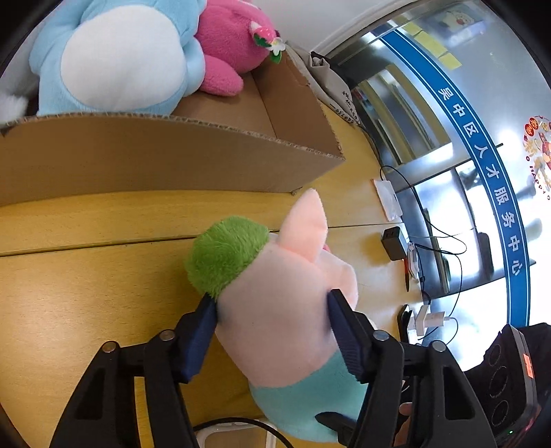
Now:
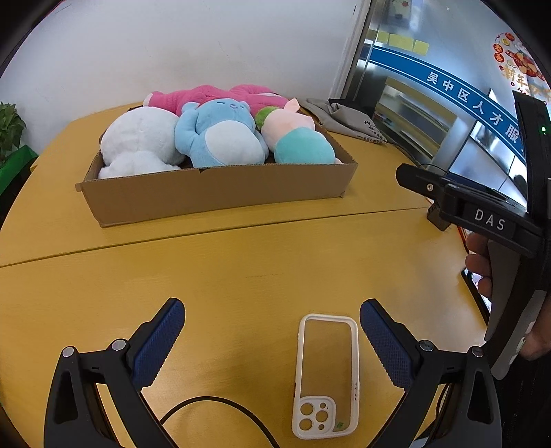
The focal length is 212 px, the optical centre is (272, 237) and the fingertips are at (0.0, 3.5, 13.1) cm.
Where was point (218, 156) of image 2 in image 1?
[70, 85]
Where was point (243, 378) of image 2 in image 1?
out of view
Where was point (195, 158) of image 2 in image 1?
[41, 84]
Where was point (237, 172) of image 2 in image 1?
[85, 126]
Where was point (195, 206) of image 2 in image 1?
[18, 194]
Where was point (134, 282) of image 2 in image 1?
out of view
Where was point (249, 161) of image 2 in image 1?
[133, 102]
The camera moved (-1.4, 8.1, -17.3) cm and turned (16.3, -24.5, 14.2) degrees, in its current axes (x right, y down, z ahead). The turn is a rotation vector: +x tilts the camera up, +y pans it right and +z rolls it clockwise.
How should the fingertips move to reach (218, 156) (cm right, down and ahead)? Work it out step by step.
Match in image 1: (70, 85)
Lens distortion: too large to triangulate
Depth by eye ≈ 28.7 cm
Right of the camera ≈ -8.0 cm
Down from the camera ≈ -11.8 cm
Offset = (right, down, depth) − fingertips = (-8.0, -11.8, 28.7) − (0.0, 3.5, 13.1) = (-8.0, -15.3, 15.6) cm
Would the fingertips close on that exact spot? no
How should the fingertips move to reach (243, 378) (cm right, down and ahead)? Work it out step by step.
Match in image 1: out of view, so can't triangulate
Depth by eye ≈ 18.3 cm
Right of the camera ≈ -3.1 cm
Down from the camera ≈ 14.7 cm
Offset = (right, down, depth) − fingertips = (-3.1, 14.7, 18.3) − (0.0, 3.5, 13.1) = (-3.1, 11.2, 5.2) cm
Would the fingertips close on that exact spot? no
